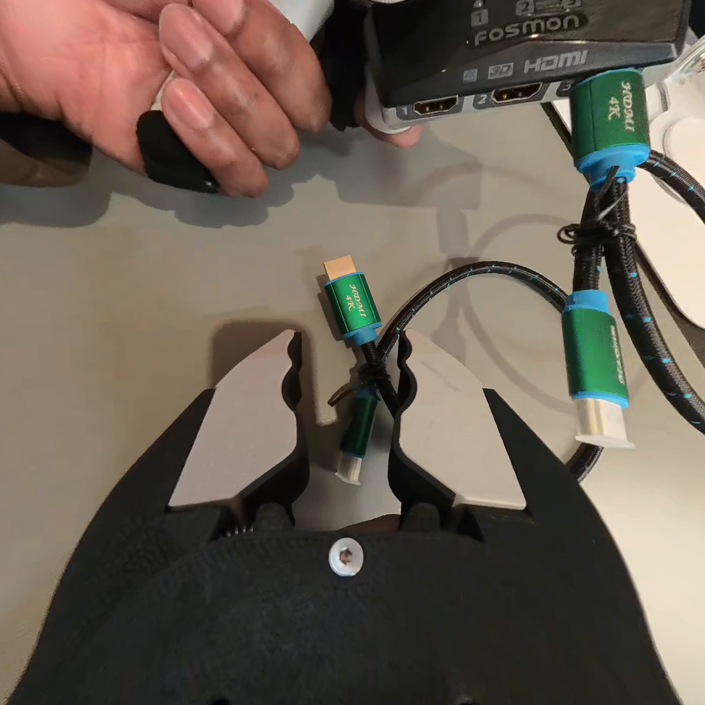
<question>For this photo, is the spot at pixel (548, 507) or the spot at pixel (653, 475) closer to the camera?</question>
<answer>the spot at pixel (548, 507)</answer>
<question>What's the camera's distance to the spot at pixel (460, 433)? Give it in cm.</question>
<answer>approximately 7.7 cm</answer>
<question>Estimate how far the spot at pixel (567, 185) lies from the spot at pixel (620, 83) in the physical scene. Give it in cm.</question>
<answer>approximately 13.3 cm</answer>
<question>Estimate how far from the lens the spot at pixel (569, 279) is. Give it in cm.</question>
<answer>approximately 18.4 cm</answer>
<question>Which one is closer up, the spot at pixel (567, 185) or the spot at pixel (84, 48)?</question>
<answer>the spot at pixel (84, 48)</answer>
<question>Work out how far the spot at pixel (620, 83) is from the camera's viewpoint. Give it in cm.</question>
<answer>approximately 8.9 cm</answer>
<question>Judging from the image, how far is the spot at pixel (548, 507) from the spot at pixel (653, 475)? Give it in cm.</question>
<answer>approximately 16.5 cm</answer>
